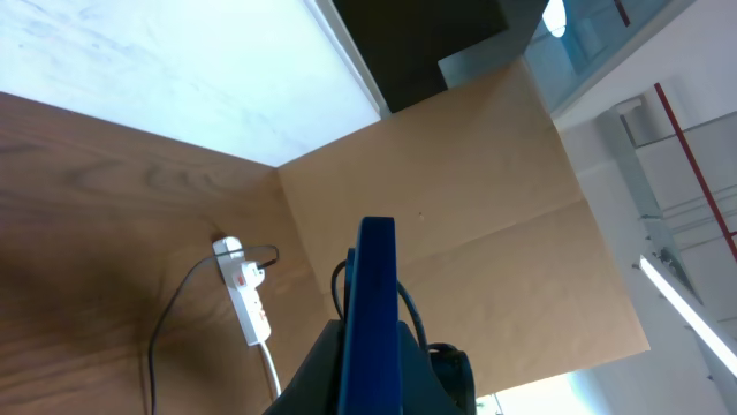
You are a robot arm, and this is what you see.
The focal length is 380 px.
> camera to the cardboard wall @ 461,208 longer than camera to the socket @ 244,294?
Yes
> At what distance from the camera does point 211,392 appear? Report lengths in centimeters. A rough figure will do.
56 cm.
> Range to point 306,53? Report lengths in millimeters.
Roughly 600 mm.
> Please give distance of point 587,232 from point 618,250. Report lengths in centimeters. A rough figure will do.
Straight line: 257 cm.
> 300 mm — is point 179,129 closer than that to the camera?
No
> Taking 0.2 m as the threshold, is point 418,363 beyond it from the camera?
No
